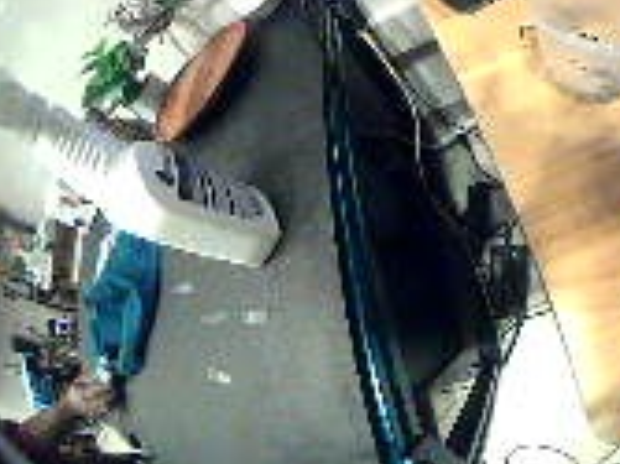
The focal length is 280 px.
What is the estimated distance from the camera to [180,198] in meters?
0.201

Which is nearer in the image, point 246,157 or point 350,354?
point 350,354

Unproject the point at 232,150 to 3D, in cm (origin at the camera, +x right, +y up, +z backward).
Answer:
(-11.0, 10.4, -37.9)

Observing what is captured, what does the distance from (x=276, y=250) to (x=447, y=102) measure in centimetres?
87.3

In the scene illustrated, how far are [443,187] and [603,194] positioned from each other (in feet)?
2.923

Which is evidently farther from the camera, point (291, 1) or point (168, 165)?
point (291, 1)

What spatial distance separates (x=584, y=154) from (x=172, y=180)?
0.992ft

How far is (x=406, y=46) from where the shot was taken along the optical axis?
1.971 feet

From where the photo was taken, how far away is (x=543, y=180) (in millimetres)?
144

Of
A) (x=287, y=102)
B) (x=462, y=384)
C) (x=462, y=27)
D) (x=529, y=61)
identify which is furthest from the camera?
(x=462, y=384)

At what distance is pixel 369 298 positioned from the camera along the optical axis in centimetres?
23.6

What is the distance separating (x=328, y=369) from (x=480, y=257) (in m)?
0.785

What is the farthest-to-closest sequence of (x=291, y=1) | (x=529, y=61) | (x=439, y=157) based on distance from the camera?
(x=439, y=157), (x=291, y=1), (x=529, y=61)

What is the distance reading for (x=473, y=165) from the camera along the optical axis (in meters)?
0.885

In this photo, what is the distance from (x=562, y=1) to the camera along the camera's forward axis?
0.330 feet

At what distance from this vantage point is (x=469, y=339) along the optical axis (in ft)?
2.353

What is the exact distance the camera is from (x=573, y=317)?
12.2cm

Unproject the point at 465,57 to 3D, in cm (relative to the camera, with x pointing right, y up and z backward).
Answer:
(14.0, 16.5, -19.9)

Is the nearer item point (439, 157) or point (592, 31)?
point (592, 31)

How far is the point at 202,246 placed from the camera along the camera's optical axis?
0.223 m

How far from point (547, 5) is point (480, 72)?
0.087 metres

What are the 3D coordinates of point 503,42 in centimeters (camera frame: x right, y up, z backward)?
(17.2, 17.7, -17.6)

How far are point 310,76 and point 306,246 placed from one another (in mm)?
211
